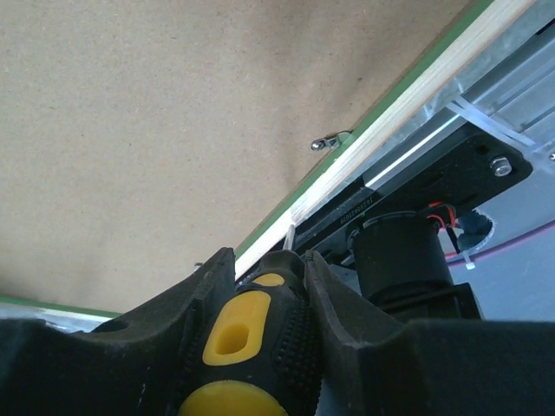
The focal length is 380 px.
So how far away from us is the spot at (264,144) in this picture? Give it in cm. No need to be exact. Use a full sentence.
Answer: The camera is separated from the spot at (264,144) by 21cm.
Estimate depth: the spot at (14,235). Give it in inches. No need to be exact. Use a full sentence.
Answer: From the lens, the spot at (14,235) is about 11in away.
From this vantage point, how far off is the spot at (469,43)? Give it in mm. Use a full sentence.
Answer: The z-distance from the camera to the spot at (469,43) is 161mm.
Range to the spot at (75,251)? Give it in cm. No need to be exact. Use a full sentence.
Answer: The distance between the lens and the spot at (75,251) is 29cm.
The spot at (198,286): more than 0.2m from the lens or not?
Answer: No.
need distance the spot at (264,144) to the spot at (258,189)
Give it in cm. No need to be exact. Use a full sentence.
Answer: The estimated distance from the spot at (258,189) to the spot at (264,144) is 4cm.
